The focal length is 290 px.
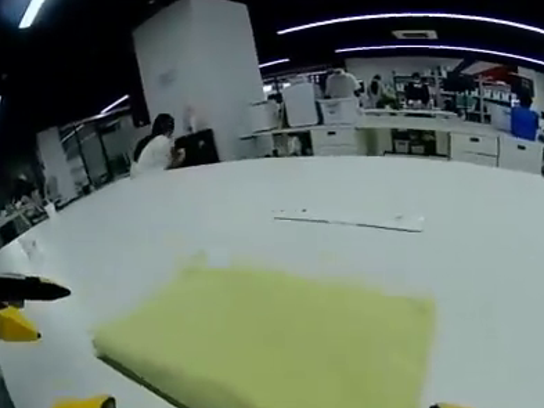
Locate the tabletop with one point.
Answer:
(529,300)

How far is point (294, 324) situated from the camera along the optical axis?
29.7 cm

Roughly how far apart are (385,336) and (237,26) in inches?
141.87

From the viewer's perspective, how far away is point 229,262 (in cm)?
46.3

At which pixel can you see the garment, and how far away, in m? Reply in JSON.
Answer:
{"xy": [278, 358], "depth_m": 0.253}

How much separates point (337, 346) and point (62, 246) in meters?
0.891

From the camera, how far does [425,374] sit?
0.205 meters

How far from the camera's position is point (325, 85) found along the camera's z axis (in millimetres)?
4204

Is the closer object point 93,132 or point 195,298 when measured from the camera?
point 195,298

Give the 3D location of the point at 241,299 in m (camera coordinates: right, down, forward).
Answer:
(-0.039, 0.120, 0.355)

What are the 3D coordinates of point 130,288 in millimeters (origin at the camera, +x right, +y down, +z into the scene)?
(-238, 132, 435)

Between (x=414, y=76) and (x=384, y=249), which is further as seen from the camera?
(x=414, y=76)

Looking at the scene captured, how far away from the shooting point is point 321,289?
0.351 meters

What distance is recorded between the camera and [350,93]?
4065mm

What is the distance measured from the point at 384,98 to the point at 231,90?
324.1cm

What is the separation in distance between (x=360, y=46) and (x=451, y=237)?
6.581 metres

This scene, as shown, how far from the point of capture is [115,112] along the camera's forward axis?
5.475 meters

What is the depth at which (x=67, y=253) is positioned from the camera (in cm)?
68.5

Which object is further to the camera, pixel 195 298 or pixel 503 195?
pixel 503 195
